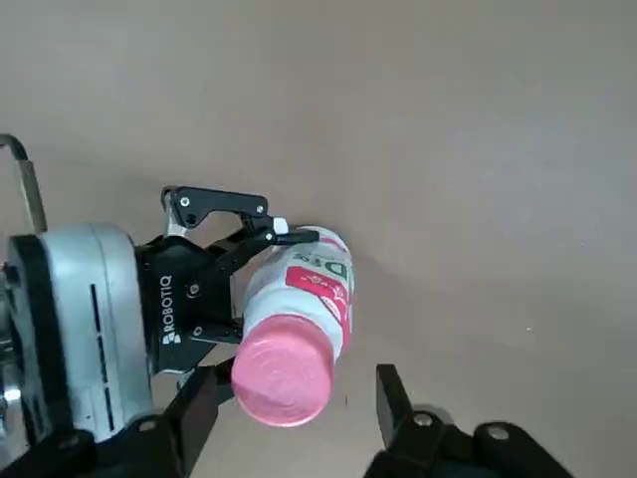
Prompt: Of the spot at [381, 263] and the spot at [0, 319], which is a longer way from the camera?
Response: spot at [381, 263]

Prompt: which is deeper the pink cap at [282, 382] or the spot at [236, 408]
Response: spot at [236, 408]

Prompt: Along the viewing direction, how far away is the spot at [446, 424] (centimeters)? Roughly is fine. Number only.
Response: 10

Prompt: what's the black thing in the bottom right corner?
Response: it's a black mechanical part with bolts, likely a finger of the wrist gripper.

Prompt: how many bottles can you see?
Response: just one

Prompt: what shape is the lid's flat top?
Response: round

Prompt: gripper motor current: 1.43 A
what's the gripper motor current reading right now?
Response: the gripper motor current is 1.43 A.

